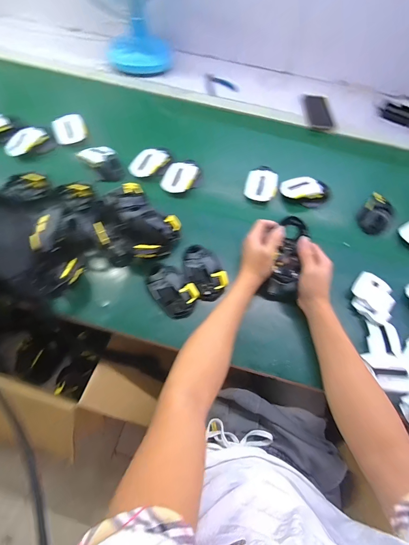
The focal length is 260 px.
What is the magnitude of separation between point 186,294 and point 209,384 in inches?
6.50

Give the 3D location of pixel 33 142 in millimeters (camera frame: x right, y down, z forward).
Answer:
(-400, -304, 619)

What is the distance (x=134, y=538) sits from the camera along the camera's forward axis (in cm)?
19.1

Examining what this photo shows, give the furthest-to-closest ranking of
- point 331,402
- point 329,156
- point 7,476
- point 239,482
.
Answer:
point 7,476 → point 329,156 → point 331,402 → point 239,482

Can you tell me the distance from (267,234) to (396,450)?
0.356 meters

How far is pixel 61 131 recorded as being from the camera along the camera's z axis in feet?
2.129

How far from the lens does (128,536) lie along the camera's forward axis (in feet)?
0.630

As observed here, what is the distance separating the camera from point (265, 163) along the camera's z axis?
947 millimetres

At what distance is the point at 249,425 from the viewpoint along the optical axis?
48.7 cm

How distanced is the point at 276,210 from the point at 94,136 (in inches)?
33.41

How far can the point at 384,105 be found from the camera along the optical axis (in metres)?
0.803

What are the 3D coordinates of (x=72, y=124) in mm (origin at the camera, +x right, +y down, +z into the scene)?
(-326, -366, 654)

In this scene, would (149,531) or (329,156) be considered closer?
(149,531)

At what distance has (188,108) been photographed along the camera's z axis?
0.961 metres

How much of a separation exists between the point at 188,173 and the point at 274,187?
200 millimetres

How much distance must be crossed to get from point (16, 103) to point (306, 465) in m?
1.319

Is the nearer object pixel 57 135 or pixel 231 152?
pixel 57 135

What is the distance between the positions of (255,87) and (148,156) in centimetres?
45.0

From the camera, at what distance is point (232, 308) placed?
16.91 inches

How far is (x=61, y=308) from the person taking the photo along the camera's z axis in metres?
0.471

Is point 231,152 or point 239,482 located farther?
point 231,152

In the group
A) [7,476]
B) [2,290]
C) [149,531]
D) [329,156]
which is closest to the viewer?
[149,531]

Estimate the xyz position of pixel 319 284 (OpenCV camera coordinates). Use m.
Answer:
(0.192, 0.021, 0.442)
